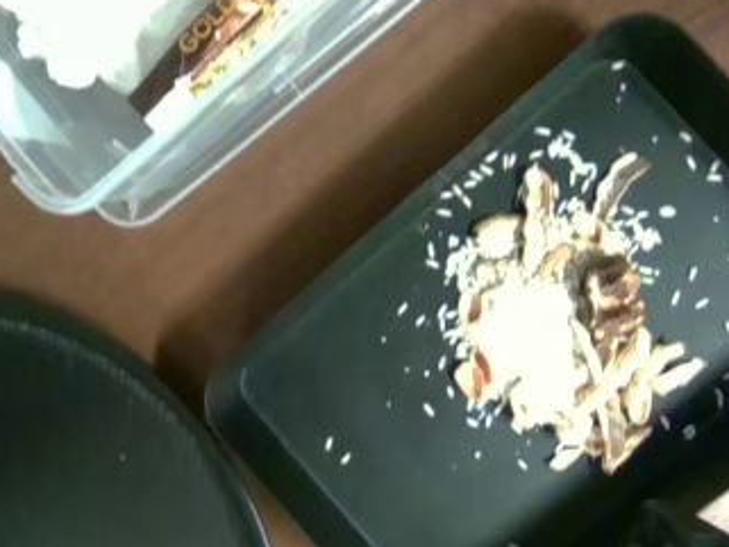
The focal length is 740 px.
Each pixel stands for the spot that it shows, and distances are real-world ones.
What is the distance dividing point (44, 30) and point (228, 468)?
0.235 m

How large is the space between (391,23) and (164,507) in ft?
0.903

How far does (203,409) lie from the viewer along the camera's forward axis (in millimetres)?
382

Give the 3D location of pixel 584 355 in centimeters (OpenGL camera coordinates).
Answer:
(10.1, -3.8, -36.1)

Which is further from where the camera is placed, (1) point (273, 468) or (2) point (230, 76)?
(1) point (273, 468)

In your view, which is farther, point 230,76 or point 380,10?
point 380,10

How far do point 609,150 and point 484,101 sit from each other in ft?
0.208

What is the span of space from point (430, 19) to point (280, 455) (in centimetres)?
23.1

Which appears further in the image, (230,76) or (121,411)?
(121,411)

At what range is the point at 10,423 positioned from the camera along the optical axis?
1.248 ft

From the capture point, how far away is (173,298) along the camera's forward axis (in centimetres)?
37.9

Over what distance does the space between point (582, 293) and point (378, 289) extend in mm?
95

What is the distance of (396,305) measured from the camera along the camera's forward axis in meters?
0.374

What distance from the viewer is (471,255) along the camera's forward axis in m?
0.371

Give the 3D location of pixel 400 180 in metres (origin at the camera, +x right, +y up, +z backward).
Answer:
(0.017, 0.047, -0.375)

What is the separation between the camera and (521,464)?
1.234 feet

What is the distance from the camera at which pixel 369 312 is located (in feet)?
1.229

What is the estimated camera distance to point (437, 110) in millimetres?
373

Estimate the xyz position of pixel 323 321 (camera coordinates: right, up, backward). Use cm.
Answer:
(-2.2, -2.4, -37.5)

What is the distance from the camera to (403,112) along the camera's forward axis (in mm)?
373

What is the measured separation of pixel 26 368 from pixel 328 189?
18.8 centimetres
